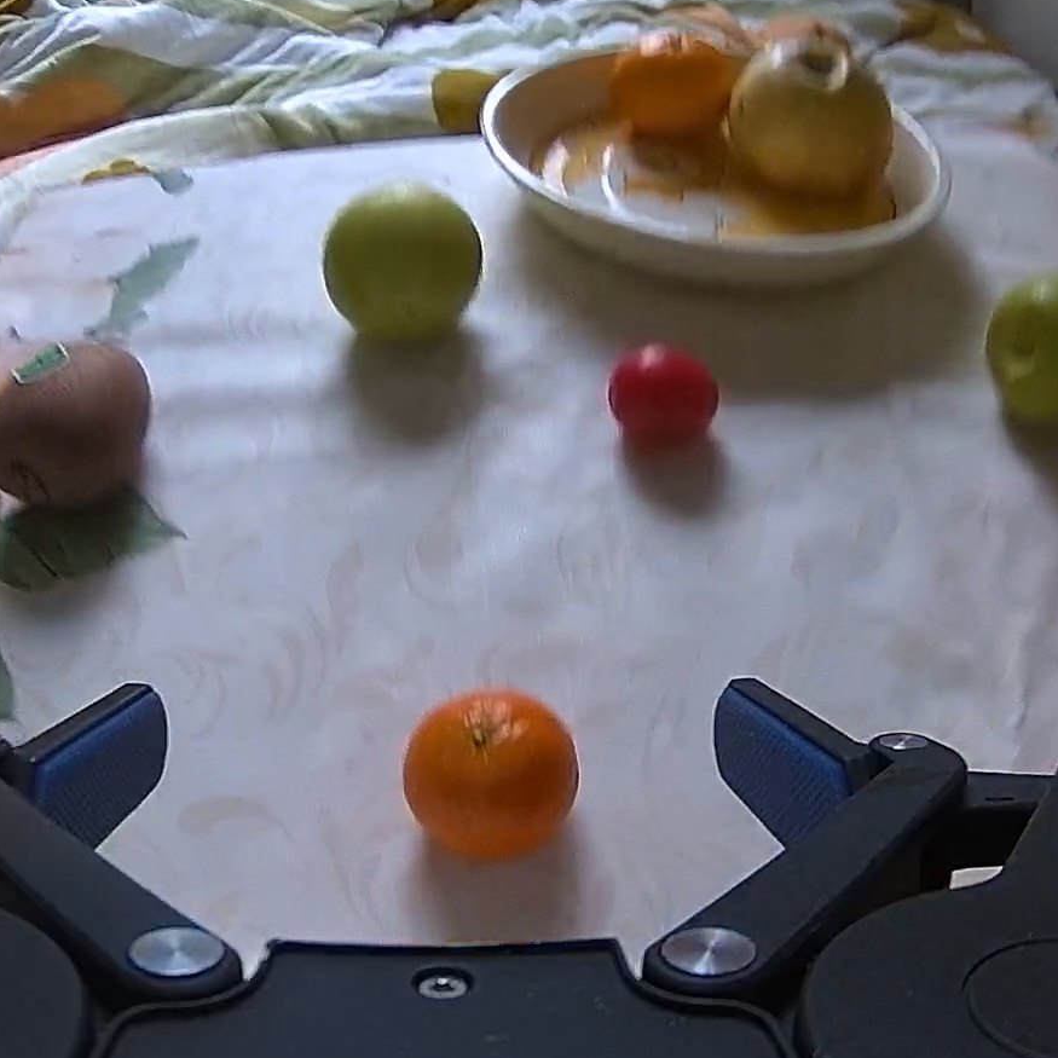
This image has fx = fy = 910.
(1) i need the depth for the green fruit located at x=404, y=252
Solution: 0.279 meters
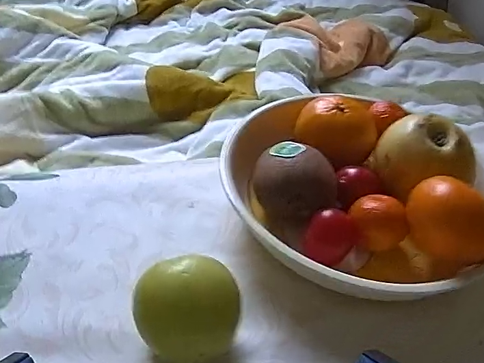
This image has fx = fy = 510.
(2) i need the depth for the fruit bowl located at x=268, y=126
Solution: 0.363 meters
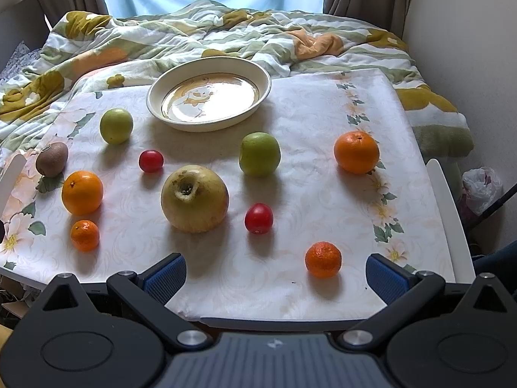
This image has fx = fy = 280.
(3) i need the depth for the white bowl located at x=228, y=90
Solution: 0.445 meters
